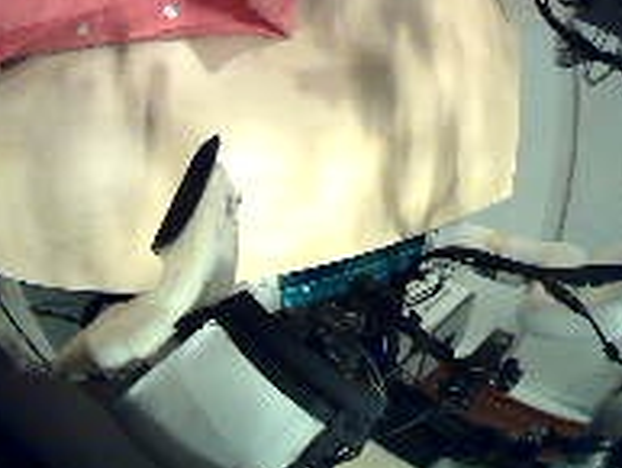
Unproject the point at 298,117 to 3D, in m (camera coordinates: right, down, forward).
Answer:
(-0.015, -0.117, 0.234)

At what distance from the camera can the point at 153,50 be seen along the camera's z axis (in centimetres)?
14.7

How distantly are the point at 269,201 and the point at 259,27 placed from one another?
17.5 centimetres

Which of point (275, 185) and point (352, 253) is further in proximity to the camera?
point (352, 253)

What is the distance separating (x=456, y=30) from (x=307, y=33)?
0.323 m

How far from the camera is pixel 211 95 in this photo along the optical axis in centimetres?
18.8

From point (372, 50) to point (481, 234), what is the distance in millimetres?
407

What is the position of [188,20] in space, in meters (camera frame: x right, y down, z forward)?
(-0.111, -0.161, 0.138)

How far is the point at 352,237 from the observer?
339mm

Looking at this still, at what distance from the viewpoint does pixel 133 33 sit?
0.410 ft

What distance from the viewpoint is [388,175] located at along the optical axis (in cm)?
32.7

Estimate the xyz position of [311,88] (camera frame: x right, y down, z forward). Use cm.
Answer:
(-0.3, -14.9, 22.5)

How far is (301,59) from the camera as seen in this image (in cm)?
20.5

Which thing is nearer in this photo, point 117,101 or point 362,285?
point 117,101

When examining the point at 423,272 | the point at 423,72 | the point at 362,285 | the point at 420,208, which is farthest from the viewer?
the point at 423,272

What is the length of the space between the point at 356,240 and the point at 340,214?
0.173 ft

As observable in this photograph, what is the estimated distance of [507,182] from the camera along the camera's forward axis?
0.587 m

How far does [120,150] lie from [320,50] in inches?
8.81

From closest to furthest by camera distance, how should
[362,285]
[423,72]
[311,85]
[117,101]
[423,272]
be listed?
1. [117,101]
2. [311,85]
3. [423,72]
4. [362,285]
5. [423,272]

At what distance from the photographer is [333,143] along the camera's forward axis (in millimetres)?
266

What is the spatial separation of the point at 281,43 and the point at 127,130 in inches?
6.68

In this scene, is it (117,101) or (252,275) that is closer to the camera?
(117,101)

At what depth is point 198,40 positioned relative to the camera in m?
0.158
